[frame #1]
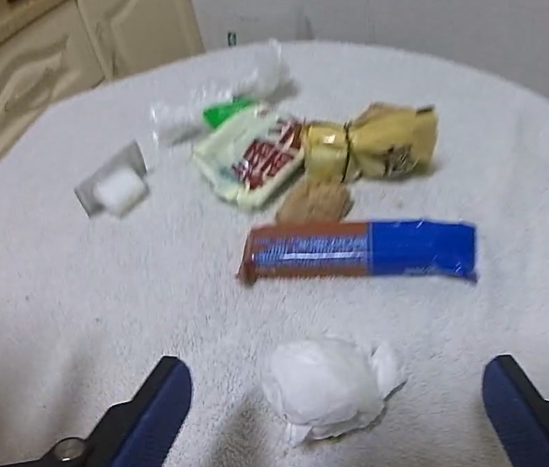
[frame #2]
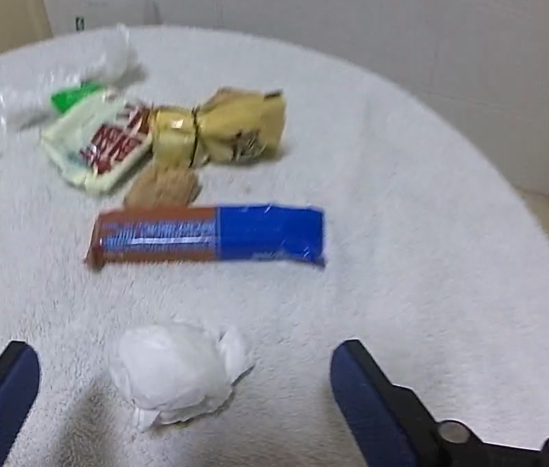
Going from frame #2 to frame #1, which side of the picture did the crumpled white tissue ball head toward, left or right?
right
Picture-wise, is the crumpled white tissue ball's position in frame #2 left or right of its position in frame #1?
left
